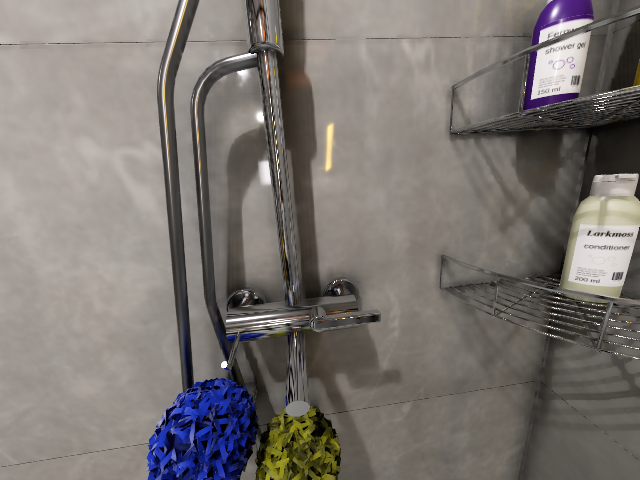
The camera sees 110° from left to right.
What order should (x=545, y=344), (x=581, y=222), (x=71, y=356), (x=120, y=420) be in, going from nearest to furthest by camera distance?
(x=581, y=222)
(x=71, y=356)
(x=120, y=420)
(x=545, y=344)

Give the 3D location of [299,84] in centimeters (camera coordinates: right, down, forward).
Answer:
(-2.7, -20.3, 29.6)

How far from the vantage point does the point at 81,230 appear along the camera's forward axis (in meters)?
0.309

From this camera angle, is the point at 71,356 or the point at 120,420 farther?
the point at 120,420

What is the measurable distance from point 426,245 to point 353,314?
18.5 cm

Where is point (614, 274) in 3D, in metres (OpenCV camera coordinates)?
(0.385, 0.045, 0.297)

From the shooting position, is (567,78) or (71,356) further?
(71,356)

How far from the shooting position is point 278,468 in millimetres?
256

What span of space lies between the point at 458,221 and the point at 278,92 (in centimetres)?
32.1

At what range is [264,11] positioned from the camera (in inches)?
8.59

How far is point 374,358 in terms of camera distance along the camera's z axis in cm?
41.1

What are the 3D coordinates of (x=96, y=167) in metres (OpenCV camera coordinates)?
(-0.289, -0.094, 0.294)

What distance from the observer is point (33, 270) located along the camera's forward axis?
0.315m

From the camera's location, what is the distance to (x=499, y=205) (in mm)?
367

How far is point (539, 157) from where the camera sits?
0.355 metres

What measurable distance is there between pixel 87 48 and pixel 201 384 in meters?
0.417

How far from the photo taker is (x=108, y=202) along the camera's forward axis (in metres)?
0.305

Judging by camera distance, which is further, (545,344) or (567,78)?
(545,344)

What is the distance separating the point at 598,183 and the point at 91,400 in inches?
31.73

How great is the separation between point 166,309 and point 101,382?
17.0 centimetres

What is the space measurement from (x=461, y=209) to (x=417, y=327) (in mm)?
216

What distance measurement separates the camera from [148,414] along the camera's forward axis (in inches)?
15.30

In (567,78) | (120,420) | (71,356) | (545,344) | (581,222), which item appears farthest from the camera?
(545,344)
